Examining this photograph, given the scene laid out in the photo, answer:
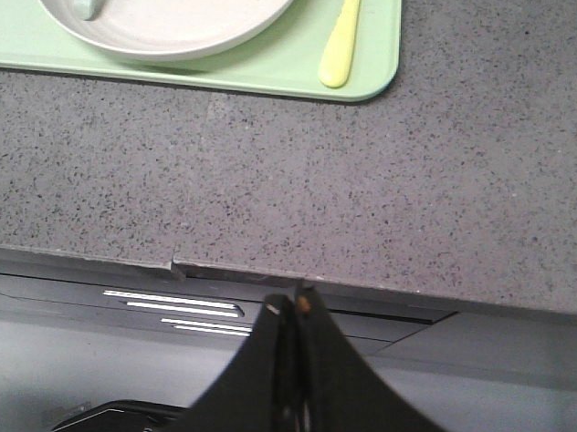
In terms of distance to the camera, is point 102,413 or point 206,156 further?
point 102,413

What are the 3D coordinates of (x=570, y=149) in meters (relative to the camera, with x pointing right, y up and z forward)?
(0.194, 0.046, 0.312)

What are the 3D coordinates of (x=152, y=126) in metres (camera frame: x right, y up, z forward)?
(-0.099, 0.066, 0.327)

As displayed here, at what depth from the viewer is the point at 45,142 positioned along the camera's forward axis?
324mm

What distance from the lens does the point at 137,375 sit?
112.0 cm

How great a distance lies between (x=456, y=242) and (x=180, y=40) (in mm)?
254

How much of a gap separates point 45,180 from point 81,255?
0.065 metres

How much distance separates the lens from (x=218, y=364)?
3.687 ft

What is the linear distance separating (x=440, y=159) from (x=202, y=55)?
182mm

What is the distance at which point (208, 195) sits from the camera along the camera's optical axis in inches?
12.09

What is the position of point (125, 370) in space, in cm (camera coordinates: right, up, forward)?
(-40.2, -38.1, 112.4)

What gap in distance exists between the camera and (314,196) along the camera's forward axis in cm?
30.5

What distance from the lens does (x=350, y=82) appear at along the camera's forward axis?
0.333 metres

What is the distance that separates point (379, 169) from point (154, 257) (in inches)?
6.38

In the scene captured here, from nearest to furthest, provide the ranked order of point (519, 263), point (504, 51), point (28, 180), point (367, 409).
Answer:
point (367, 409), point (519, 263), point (28, 180), point (504, 51)

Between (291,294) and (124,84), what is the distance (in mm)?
203

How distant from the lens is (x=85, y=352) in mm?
1139

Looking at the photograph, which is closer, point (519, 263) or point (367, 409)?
point (367, 409)

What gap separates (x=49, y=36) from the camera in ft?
1.167

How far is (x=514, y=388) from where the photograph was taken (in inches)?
42.53

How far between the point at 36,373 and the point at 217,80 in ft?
3.604

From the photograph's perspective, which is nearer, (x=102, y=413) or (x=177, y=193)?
(x=177, y=193)

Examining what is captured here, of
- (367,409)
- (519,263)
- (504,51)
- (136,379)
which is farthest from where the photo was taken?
(136,379)
